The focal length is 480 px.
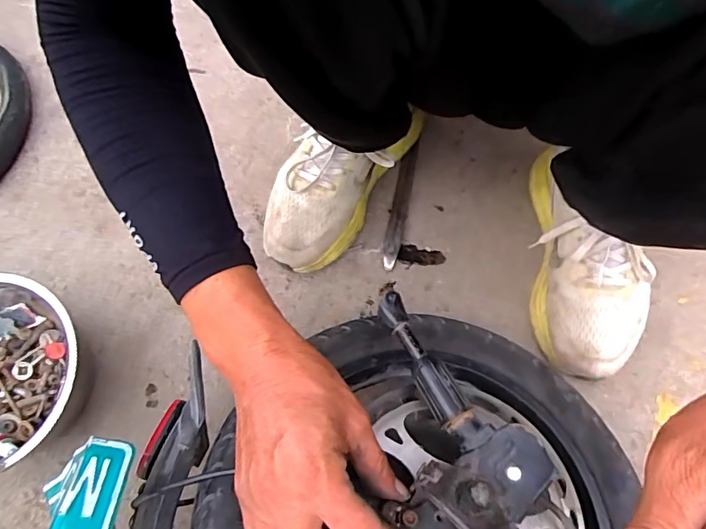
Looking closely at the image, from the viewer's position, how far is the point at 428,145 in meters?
0.600

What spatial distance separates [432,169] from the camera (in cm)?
58.5

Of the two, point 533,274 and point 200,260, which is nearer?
point 200,260

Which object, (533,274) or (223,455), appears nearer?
(223,455)

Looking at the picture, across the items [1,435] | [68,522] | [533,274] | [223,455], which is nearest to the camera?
[68,522]

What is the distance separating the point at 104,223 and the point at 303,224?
25.7 cm

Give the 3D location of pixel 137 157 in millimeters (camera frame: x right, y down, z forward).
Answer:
(-125, -61, 280)

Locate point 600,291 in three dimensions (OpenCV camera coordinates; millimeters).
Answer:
(235, 27, 457)

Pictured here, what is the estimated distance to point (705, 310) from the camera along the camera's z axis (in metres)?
0.514

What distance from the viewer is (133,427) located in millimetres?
462

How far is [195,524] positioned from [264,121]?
0.482 metres

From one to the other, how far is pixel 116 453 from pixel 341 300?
0.283 m

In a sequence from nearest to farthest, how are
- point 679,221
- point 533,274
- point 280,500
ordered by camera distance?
point 280,500 → point 679,221 → point 533,274

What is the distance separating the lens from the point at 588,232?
45.0 cm

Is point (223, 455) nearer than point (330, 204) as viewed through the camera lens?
Yes

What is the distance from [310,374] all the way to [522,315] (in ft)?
1.036

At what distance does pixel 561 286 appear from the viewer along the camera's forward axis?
47.1 cm

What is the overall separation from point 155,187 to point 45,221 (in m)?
0.386

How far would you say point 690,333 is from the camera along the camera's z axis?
50.7 centimetres

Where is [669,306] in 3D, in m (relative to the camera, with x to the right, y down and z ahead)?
(0.342, 0.047, 0.519)

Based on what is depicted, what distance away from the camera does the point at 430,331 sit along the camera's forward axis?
43.1cm

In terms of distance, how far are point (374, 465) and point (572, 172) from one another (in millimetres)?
302

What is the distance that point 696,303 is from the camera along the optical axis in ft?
1.695
